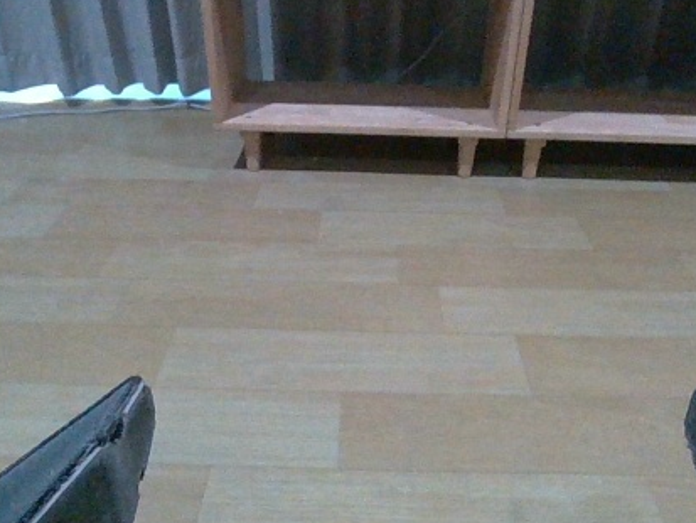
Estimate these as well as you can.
(1) How much is the distance from the point at column 412, row 331 to the point at column 91, row 343 (inches)? Leave out the unit.
Solution: 17.5
(2) Tell me the distance from the viewpoint to the point at column 258, row 21. (in inches) Leave out the unit.
Solution: 65.9
(3) Please report the distance between the lens and the point at column 412, row 331. (in inches) Leave out the unit.
Solution: 37.7
(4) How far does the point at column 248, row 130 sit from the point at column 363, row 365 (inches)? Leave out the unit.
Solution: 29.8
(5) Less than 20 inches from the camera: is that where the point at column 363, row 365 is? Write 1 for yes and 0 for no.
Solution: 0
(6) When you look at this photo, can you tell me which of the two, the point at column 91, row 343 or the point at column 122, row 250, is positioned farther away from the camera that took it?
Solution: point at column 122, row 250
